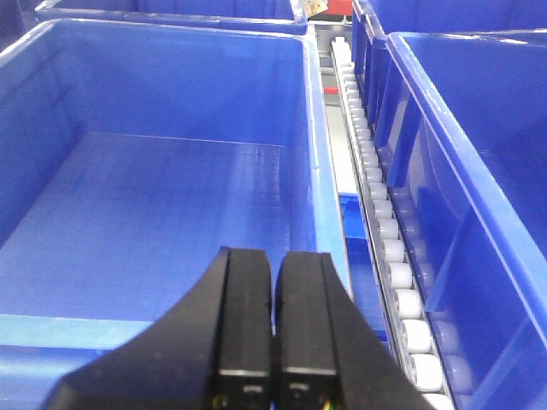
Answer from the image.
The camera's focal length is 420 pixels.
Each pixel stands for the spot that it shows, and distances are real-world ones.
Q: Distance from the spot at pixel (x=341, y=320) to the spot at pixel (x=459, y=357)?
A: It comes to 31.3 centimetres.
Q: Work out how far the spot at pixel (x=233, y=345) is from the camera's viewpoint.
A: Depth: 8.5 centimetres.
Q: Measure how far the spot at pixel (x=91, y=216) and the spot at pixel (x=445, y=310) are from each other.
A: Roughly 37.2 centimetres in a straight line.
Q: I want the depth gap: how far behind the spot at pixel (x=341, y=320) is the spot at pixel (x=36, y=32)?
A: Around 38.4 centimetres deeper.
